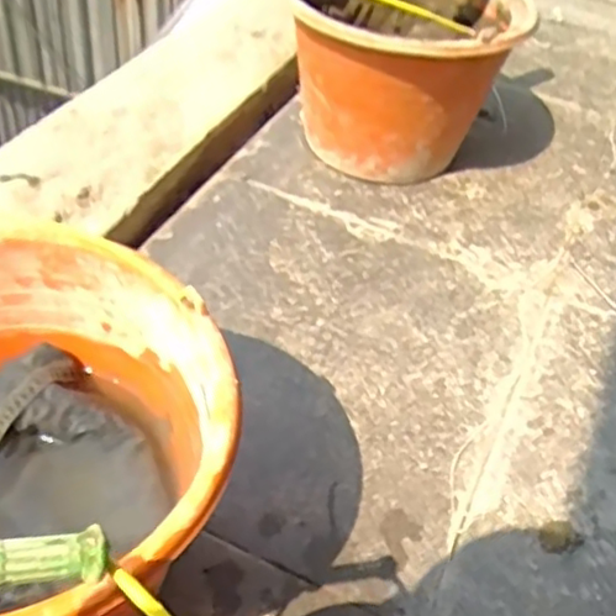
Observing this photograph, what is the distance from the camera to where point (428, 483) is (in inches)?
24.75

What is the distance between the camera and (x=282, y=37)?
102.9cm

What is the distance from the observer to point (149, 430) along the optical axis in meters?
0.555

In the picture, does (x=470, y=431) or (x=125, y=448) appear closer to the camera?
(x=125, y=448)

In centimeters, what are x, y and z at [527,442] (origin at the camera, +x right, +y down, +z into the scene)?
(19.3, 11.8, 66.2)

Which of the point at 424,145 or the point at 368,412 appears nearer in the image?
the point at 368,412

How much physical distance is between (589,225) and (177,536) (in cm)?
66.4

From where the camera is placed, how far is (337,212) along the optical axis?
857 millimetres

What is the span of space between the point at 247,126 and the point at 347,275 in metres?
0.275

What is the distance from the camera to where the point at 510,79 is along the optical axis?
109.6 cm

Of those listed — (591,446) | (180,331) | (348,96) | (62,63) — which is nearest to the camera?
(180,331)

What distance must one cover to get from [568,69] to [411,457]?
0.720 m

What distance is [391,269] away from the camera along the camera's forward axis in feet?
2.614

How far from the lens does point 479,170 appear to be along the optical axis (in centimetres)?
91.9

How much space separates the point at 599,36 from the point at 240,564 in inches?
39.73

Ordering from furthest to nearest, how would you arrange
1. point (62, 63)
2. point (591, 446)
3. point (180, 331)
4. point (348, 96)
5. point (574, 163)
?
point (62, 63)
point (574, 163)
point (348, 96)
point (591, 446)
point (180, 331)

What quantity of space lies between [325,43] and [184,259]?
0.252 metres

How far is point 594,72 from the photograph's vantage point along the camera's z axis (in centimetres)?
110.7

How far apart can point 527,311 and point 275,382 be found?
10.74 inches

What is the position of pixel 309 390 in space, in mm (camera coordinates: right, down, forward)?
(1, 75, 688)

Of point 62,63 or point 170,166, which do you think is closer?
point 170,166

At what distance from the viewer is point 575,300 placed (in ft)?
2.584

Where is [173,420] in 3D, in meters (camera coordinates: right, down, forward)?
(-0.094, 0.079, 0.534)
